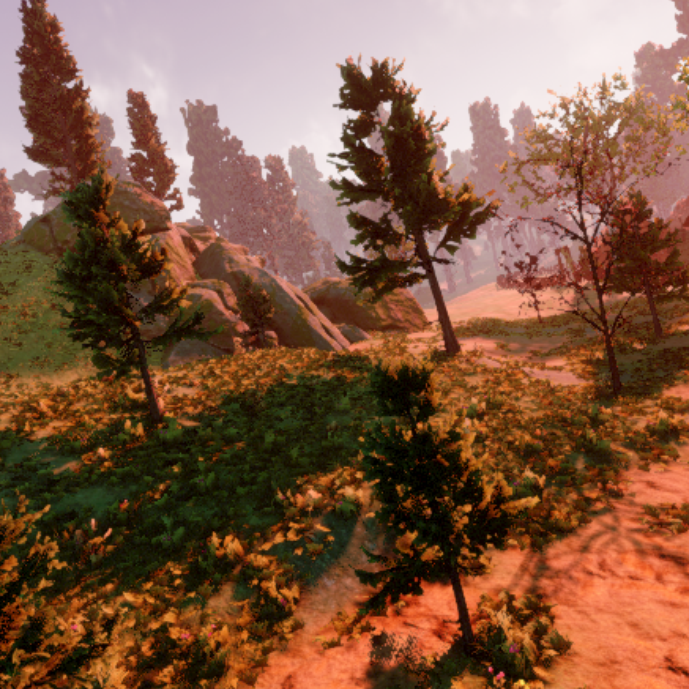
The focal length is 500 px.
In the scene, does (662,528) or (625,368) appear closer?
(662,528)

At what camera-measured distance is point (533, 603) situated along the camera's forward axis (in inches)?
270

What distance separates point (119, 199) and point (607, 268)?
75.9 ft

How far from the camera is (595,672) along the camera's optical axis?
18.5ft

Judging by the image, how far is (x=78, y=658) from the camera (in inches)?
186

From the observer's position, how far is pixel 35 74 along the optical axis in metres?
31.8

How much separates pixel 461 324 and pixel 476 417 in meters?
23.9

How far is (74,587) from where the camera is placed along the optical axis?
24.9 feet

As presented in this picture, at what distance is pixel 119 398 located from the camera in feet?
47.6

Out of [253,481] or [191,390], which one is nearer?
[253,481]

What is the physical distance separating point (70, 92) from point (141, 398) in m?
29.7

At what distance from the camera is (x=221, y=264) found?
2959 centimetres

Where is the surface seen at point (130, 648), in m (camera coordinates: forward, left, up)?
(6.59, 2.77, -3.91)

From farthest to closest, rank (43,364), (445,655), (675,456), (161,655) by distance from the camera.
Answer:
1. (43,364)
2. (675,456)
3. (161,655)
4. (445,655)

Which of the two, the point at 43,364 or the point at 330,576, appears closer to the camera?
the point at 330,576

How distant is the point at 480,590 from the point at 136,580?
16.8 ft

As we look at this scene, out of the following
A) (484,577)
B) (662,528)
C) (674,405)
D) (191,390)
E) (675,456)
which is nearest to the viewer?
(484,577)

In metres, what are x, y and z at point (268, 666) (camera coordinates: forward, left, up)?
(6.51, 0.97, -4.06)

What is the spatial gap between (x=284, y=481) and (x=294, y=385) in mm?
5795

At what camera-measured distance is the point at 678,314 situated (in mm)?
24830

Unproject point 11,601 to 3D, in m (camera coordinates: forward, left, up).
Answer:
(3.98, 2.61, -2.01)

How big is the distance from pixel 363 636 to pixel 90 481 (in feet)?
20.7

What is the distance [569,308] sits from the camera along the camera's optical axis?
3940 centimetres
